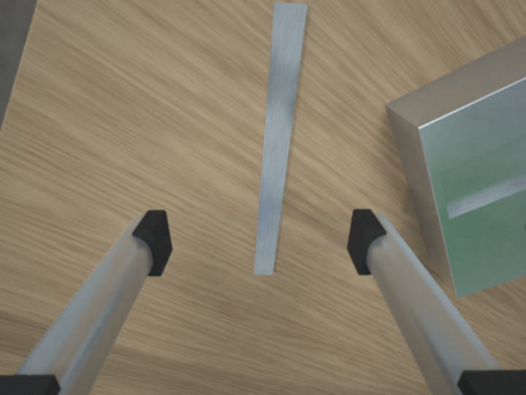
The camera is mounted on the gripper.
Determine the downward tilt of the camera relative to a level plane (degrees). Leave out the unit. 56
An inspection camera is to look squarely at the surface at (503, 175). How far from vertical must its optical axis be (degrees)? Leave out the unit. 0
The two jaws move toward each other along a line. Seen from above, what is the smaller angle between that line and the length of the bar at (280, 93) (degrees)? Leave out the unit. 86
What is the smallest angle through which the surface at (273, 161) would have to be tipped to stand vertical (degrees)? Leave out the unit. 90
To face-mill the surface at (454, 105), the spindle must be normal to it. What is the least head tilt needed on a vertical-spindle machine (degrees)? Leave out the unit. 89
